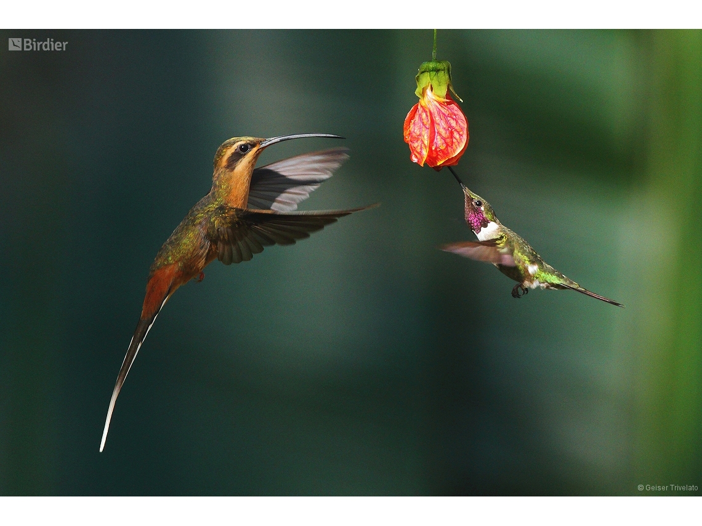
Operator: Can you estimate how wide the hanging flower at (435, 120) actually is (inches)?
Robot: 0.9 in
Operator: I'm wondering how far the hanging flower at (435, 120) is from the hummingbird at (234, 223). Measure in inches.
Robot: 3.4 in
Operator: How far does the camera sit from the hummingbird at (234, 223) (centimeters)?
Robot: 38.3 cm
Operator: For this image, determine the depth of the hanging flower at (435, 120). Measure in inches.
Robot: 14.5 in
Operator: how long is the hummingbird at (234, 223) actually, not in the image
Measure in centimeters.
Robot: 15.2 cm
